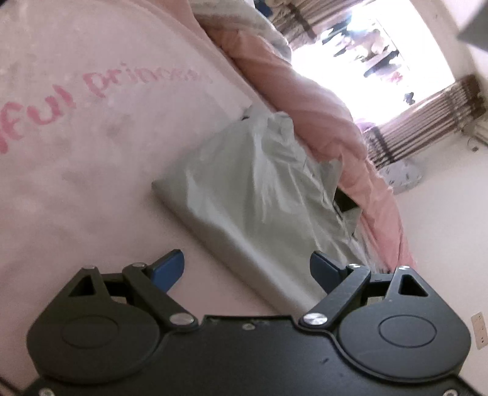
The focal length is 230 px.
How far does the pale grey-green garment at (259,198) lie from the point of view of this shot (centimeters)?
21.6
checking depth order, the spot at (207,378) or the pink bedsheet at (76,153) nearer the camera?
spot at (207,378)
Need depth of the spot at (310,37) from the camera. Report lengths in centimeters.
165.0
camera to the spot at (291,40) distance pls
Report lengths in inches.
65.5
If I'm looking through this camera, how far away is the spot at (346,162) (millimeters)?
656
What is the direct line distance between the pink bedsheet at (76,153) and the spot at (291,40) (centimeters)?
215.4
